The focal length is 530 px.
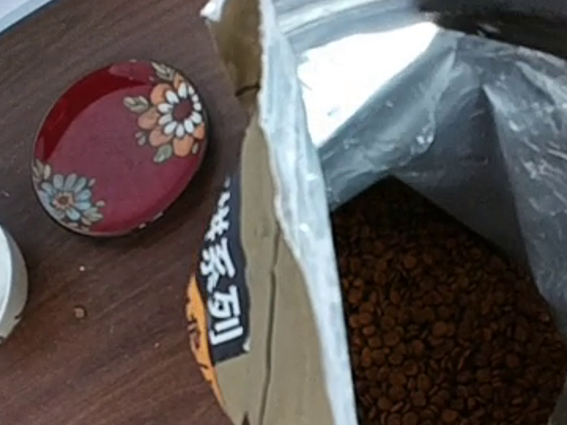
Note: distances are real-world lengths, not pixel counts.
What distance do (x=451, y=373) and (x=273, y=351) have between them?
0.196 m

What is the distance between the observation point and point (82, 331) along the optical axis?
1.318ft

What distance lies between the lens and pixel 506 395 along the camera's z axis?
0.250 metres

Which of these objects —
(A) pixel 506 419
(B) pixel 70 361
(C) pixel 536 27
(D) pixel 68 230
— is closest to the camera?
(C) pixel 536 27

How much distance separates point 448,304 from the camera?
276 millimetres

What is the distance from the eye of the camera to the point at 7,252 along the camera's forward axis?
1.175ft

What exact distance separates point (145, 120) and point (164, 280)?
0.138 m

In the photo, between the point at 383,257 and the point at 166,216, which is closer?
the point at 383,257

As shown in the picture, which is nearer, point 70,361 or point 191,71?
point 70,361

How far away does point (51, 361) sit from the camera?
0.396m

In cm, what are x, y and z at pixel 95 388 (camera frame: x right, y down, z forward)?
(-15.3, 13.2, 38.8)

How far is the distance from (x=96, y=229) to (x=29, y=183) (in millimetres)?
96

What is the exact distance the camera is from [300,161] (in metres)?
0.087

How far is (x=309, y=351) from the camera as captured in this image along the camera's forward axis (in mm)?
78

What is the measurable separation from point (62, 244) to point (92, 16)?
233 mm

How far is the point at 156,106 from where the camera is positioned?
1.465ft

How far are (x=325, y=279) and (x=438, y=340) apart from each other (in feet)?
0.691

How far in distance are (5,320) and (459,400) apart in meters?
0.315

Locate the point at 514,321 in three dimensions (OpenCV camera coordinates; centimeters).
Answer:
(12.6, 5.9, 26.7)

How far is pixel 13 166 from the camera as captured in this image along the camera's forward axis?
0.452 m

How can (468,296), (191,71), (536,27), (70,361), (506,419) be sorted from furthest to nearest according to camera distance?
(191,71) > (70,361) > (468,296) > (506,419) > (536,27)

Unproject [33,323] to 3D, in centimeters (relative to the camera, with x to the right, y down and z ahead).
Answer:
(-21.2, 8.5, 40.7)

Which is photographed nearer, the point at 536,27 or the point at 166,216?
the point at 536,27
